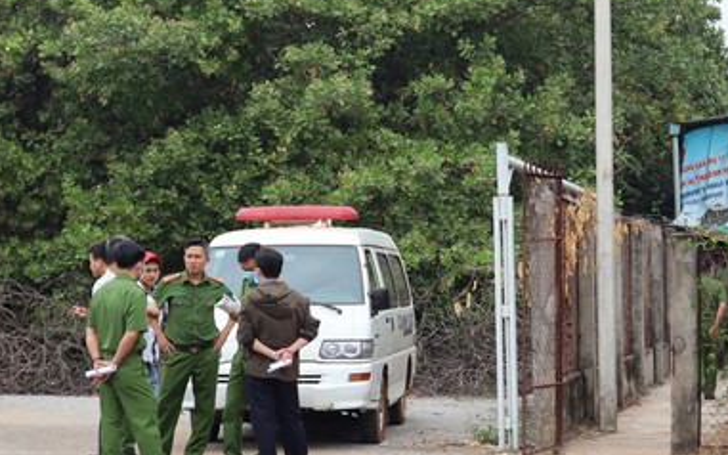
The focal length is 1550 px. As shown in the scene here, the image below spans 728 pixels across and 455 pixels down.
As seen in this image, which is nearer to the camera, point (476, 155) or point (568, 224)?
point (568, 224)

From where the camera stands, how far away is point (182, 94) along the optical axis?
23749 millimetres

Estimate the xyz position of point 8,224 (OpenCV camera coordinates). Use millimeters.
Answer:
(-5515, -46, 24101)

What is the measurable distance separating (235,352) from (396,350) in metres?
3.66

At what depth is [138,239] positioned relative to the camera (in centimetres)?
2300

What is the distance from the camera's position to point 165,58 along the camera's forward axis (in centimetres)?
2251

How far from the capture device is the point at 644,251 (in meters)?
22.3

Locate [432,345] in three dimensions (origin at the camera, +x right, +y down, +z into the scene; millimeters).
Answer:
(973, 1659, 21902)

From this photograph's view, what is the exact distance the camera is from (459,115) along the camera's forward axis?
74.8ft

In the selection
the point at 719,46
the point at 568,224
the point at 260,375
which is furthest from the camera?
the point at 719,46

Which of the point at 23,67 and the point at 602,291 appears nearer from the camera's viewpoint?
the point at 602,291

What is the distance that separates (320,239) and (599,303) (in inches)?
113

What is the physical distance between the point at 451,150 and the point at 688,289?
31.6ft

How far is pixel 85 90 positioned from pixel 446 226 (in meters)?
5.84

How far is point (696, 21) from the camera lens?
90.0 ft

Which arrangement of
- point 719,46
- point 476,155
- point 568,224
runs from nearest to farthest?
1. point 568,224
2. point 476,155
3. point 719,46

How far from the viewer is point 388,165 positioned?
2194 centimetres

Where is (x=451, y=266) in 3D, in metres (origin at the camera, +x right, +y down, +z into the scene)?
(1.23, 0.55, 21.69)

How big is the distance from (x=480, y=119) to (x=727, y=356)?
9485 mm

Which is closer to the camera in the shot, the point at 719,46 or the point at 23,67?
the point at 23,67

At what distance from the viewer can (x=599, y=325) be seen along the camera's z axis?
15.2 m

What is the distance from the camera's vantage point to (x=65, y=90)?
78.1ft

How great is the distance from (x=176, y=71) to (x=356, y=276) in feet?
31.7
